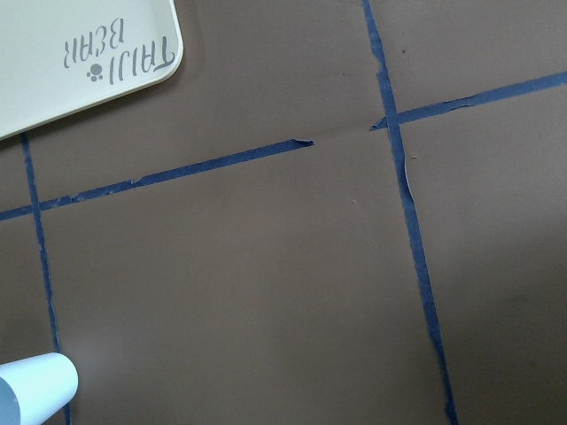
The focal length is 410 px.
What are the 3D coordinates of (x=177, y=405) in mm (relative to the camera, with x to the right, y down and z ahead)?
(-109, 198, 417)

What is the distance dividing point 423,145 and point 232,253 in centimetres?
20.5

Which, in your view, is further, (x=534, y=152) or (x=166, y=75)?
(x=166, y=75)

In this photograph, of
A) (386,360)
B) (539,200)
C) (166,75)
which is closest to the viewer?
(539,200)

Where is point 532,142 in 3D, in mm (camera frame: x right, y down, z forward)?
(206, -57, 339)

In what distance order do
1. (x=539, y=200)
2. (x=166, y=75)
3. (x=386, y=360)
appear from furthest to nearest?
(x=166, y=75), (x=386, y=360), (x=539, y=200)

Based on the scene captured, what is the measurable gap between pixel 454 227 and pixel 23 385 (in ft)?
1.362

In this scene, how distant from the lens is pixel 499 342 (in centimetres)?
34.4

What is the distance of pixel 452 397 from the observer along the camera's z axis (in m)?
0.353

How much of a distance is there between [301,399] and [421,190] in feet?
0.732

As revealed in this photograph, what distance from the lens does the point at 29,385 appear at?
382 millimetres

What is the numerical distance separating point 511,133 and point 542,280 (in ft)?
0.408

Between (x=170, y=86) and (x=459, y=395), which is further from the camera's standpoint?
(x=170, y=86)

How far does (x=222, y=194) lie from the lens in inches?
15.99

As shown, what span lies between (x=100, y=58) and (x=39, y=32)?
0.299ft

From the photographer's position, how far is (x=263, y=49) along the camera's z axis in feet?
1.300

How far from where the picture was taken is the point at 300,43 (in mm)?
387

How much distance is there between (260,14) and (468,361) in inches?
14.57

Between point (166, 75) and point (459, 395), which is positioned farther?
point (166, 75)

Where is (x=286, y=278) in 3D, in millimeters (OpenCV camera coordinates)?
(2, 64, 390)

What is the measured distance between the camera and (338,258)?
37.8 cm

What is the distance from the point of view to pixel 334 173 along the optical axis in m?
0.379

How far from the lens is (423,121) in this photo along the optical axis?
0.360m
